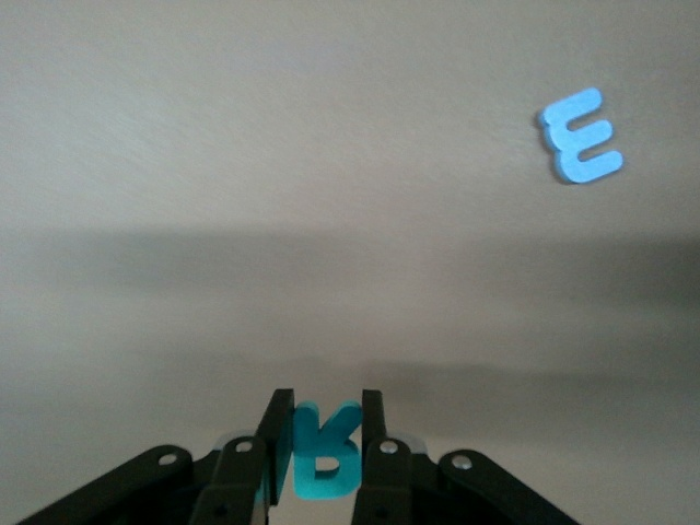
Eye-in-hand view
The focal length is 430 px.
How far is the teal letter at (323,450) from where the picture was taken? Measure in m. Looks like 0.146 meters.
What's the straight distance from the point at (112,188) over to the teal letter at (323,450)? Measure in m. Around 0.161 meters.
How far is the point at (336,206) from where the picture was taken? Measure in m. Maybe 0.199 meters.
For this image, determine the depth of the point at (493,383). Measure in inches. That's 8.1 inches.
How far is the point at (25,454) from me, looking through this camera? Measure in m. 0.237 meters.
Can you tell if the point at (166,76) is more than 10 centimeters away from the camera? Yes
